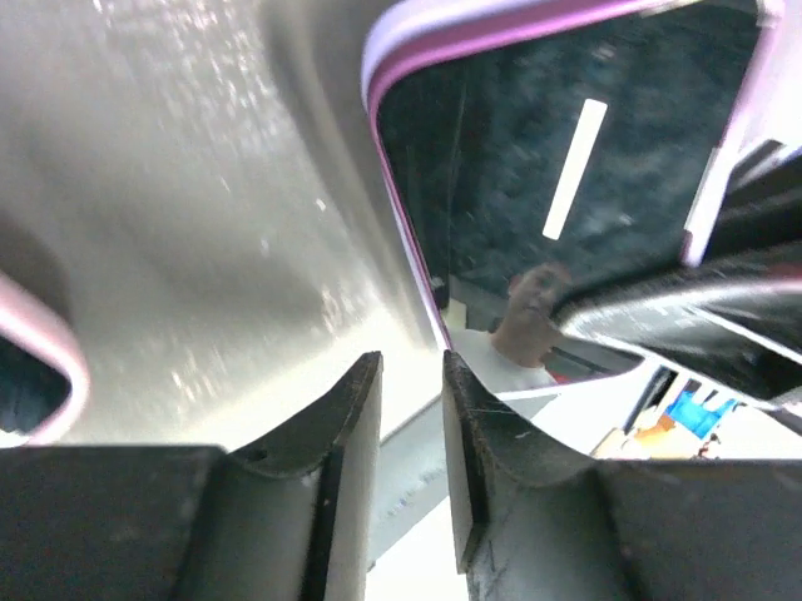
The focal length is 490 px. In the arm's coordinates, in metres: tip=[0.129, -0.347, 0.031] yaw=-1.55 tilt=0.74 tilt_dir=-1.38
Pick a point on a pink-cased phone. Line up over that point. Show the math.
Pink-cased phone: pixel (31, 326)
Where the gripper would land: (365, 325)
Offset right in the picture: about -0.073 m
Offset up in the picture: about 0.060 m
Picture right, in the arm's axes = (cos(yaw), sin(yaw)) = (cos(-1.55), sin(-1.55)) = (0.021, -1.000)
Picture up, in the arm's axes = (-sin(yaw), cos(yaw)) = (1.000, 0.021)
Move = offset right * picture right + offset up * picture up = -0.073 * (0.021, -1.000) + 0.060 * (1.000, 0.021) = (0.058, 0.074) m
Target = tip + move = (0.129, -0.347) + (0.058, 0.074) = (0.187, -0.273) m
Length of the move = sqrt(0.058^2 + 0.074^2) = 0.094 m
Lined up before the move (within 0.02 m)? 0.094 >= 0.02, so no
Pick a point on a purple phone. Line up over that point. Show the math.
Purple phone: pixel (553, 132)
Where the gripper would land: (365, 325)
Offset right in the picture: about 0.030 m
Offset up in the picture: about 0.068 m
Picture right, in the arm's axes = (cos(yaw), sin(yaw)) = (cos(-1.55), sin(-1.55)) = (0.021, -1.000)
Picture up, in the arm's axes = (-sin(yaw), cos(yaw)) = (1.000, 0.021)
Move = offset right * picture right + offset up * picture up = 0.030 * (0.021, -1.000) + 0.068 * (1.000, 0.021) = (0.069, -0.029) m
Target = tip + move = (0.129, -0.347) + (0.069, -0.029) = (0.198, -0.376) m
Length of the move = sqrt(0.069^2 + (-0.029)^2) = 0.075 m
Lined up before the move (within 0.02 m)? 0.075 >= 0.02, so no
